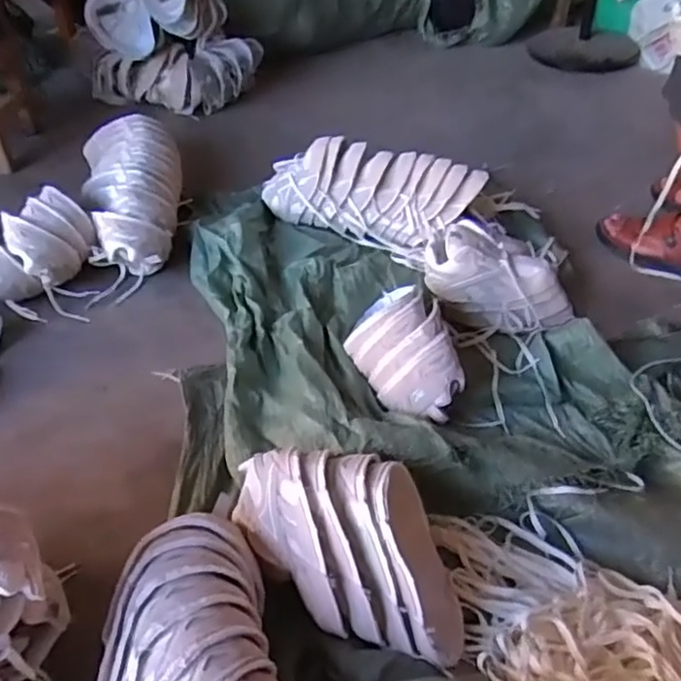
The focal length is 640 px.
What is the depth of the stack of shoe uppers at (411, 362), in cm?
97.2
